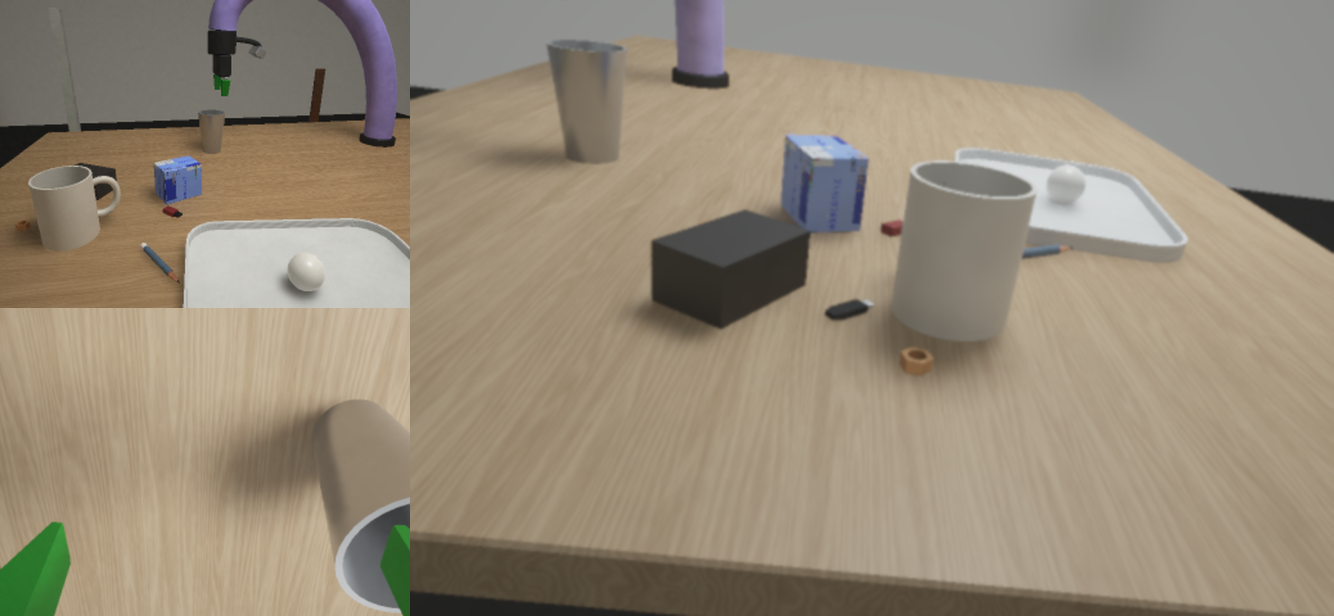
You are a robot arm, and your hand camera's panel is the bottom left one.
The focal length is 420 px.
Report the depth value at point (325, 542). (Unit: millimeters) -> 319 millimeters
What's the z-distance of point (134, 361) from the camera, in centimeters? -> 24.4 centimeters
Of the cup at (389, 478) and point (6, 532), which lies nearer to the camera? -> the cup at (389, 478)
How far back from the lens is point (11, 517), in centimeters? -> 31.2 centimeters
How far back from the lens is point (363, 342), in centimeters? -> 23.6 centimeters
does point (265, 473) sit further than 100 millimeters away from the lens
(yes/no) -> yes
